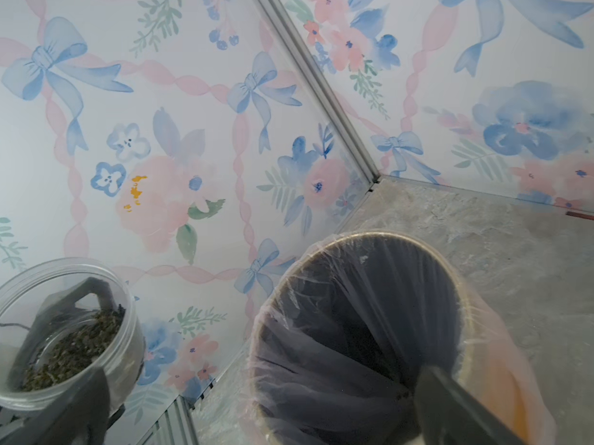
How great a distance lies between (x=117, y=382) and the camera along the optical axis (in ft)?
0.67

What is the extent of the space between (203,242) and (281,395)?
44.8 cm

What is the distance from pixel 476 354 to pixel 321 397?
173mm

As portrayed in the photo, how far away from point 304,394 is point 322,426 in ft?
0.13

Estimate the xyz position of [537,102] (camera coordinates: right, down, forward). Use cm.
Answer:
(33.5, -16.0, 47.5)

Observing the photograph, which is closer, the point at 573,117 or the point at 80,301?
the point at 80,301

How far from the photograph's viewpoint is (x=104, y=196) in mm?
580

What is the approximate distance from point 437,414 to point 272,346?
302 millimetres

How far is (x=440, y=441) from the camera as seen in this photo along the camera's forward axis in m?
0.09

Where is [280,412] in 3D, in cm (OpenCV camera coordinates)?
(-1.7, 16.8, 31.9)

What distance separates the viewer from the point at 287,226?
830mm

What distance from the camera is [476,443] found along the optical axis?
3.00 inches

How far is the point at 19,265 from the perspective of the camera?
1.771ft

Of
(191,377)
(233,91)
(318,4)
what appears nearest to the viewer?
(318,4)

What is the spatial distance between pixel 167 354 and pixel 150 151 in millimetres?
432

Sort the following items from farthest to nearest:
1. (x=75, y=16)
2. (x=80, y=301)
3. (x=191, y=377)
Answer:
(x=191, y=377)
(x=75, y=16)
(x=80, y=301)

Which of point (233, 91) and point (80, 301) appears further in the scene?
point (233, 91)

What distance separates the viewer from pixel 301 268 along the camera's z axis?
0.41 m

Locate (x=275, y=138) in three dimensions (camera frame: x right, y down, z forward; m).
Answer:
(-0.056, -0.189, 0.755)

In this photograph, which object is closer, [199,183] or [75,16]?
[75,16]

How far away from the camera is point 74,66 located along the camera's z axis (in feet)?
1.66

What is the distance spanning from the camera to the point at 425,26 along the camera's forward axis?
497mm

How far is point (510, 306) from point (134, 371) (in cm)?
51.4
